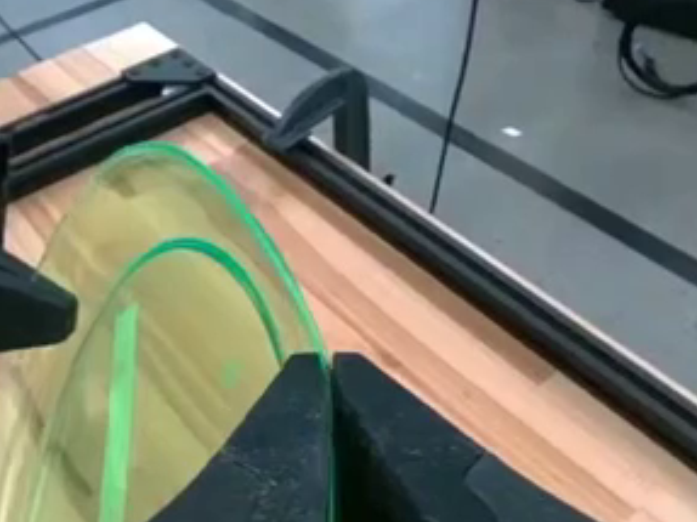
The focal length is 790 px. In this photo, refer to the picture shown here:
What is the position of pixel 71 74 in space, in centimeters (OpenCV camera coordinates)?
(-25.7, -17.3, 70.7)

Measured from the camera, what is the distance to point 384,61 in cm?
246.7

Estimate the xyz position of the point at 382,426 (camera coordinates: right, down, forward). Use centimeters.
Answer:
(0.3, 1.7, 8.2)

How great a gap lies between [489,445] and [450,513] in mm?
367

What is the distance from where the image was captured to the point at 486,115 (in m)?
2.26

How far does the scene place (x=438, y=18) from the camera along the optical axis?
2663 millimetres

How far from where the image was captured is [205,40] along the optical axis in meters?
2.57

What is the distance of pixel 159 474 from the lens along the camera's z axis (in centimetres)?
16.7

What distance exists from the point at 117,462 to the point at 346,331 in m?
0.31

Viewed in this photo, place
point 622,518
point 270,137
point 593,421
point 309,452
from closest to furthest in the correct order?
point 309,452, point 622,518, point 593,421, point 270,137

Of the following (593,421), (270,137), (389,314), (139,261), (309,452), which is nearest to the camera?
(309,452)

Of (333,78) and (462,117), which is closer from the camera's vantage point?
(333,78)

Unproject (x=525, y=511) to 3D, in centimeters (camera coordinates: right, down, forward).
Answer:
(1.4, 2.0, 6.6)

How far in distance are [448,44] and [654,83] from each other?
0.61 m

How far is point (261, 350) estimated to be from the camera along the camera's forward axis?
0.16 metres

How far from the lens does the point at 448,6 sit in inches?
107.75

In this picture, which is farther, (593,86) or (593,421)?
(593,86)

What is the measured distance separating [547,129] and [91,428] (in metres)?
2.14

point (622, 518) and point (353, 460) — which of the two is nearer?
point (353, 460)

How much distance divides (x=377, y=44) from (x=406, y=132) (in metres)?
0.49

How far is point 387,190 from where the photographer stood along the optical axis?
55.2 cm

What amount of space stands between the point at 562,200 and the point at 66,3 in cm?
193.3

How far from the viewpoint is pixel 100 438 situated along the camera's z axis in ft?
0.58
